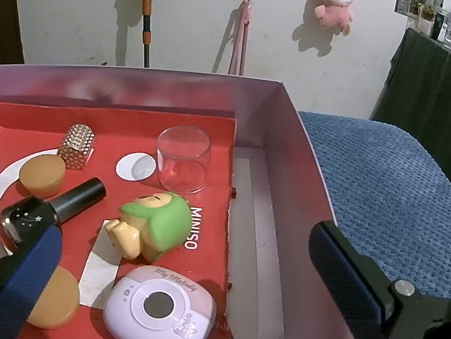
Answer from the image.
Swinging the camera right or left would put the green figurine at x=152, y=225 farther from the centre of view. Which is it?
right

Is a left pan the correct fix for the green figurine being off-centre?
yes

